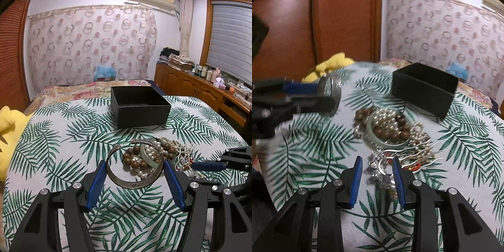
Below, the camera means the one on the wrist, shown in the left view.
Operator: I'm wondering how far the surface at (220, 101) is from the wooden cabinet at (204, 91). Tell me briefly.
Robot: I get 0.27 meters.
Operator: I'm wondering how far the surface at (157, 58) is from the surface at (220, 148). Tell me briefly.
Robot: I get 2.29 meters.
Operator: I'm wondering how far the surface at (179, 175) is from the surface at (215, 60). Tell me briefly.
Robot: I get 2.06 meters.
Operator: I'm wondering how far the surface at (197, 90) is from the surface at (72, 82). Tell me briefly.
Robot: I get 1.97 meters.
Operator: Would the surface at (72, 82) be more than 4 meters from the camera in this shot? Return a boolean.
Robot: false
